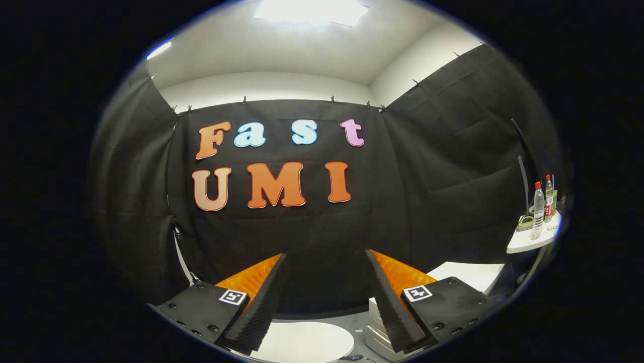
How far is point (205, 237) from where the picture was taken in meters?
0.96

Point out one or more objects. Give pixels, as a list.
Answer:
- side counter (529,244)

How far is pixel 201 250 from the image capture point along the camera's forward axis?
3.168 feet

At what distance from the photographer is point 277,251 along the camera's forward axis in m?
1.03

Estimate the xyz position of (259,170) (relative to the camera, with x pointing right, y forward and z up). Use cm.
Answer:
(-48.7, 111.6, 15.0)

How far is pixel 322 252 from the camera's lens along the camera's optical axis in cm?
108.4

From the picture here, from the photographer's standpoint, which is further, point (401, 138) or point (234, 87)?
point (234, 87)

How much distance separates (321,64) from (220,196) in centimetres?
273.5

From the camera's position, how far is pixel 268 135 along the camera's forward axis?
122.4cm

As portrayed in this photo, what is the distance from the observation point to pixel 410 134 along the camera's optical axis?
1.29 metres

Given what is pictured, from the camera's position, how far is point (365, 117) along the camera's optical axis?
1556mm

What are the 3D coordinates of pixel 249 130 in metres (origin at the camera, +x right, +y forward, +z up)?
(-0.647, 1.202, 0.552)

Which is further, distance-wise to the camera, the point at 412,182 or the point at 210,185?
the point at 412,182

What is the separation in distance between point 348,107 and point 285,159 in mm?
1001

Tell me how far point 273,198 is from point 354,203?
58.9 cm

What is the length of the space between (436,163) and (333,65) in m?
2.51

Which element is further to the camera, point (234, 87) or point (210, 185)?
point (234, 87)

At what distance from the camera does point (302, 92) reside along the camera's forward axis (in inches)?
80.34
